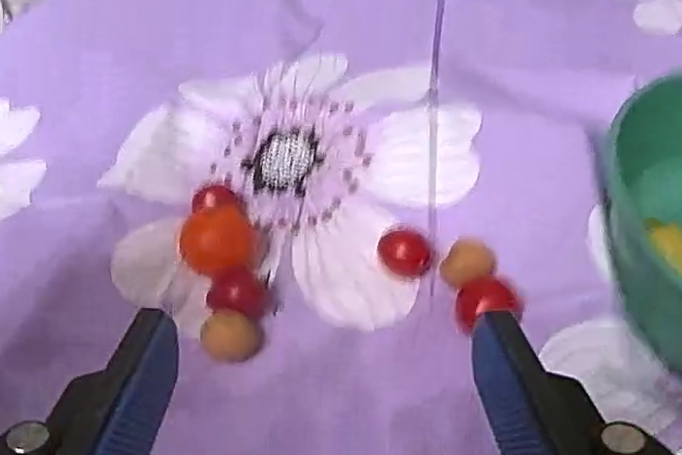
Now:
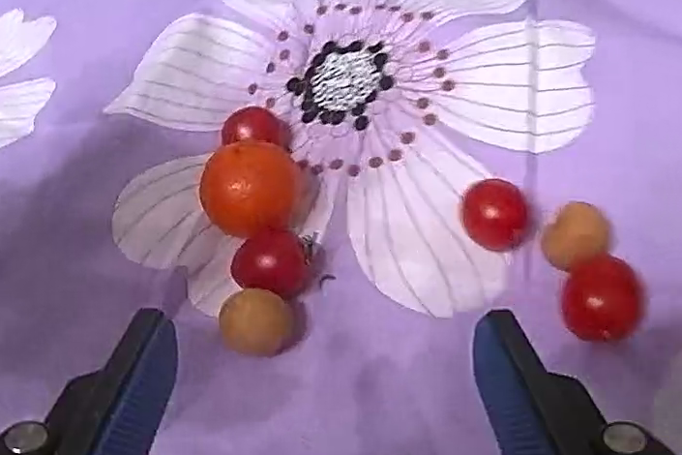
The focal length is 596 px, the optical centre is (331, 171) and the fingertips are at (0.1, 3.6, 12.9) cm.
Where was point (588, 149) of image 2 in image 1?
[476, 200]
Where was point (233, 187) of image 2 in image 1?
[205, 240]
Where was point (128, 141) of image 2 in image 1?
[117, 210]
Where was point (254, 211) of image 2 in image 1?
[222, 256]
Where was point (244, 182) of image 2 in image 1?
[213, 236]
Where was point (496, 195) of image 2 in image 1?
[405, 238]
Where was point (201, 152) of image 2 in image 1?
[176, 216]
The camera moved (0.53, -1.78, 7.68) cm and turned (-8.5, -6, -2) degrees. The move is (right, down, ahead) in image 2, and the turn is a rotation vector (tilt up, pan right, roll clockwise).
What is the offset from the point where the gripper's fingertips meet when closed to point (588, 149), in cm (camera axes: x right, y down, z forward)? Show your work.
In image 1: (476, 200)
Lens distortion: too large to triangulate
Depth: about 23.8 cm
Right of the camera: about 11.0 cm
Down from the camera: about -0.9 cm
Offset = (right, down, depth) - fingertips = (11.0, -0.9, 23.8) - (0.1, 3.6, 12.9) = (10.9, -4.5, 10.9) cm
Is that point where the fingertips would close? no
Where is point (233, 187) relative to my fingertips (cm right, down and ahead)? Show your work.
In image 1: (205, 240)
Lens distortion: small
With the camera's turn undone = (205, 240) rotated by (8.5, 6, 2) degrees = (269, 148)
Disparity in y = 148 - 187 = -39 px
Pixels from centre = 148 - 171 = -23 px
Depth = (focal length * move down - pixels from centre * move ahead) / disparity = (596 * (-1.78) - (-23) * 7.68) / (-39) = (-1060.88 - (-176.64)) / (-39) = -884.24 / (-39) = 22.7 cm
Right of the camera = (x - centre x) * depth / focal length = (233 - 331) * 22.7 / 596 = -3.7 cm
Down from the camera = (y - centre y) * depth / focal length = (187 - 171) * 22.7 / 596 = 0.6 cm
Offset = (right, down, depth) - fingertips = (-3.7, 0.6, 22.7) - (0.1, 3.6, 12.9) = (-3.8, -3.0, 9.8) cm
Is that point where the fingertips would close? no
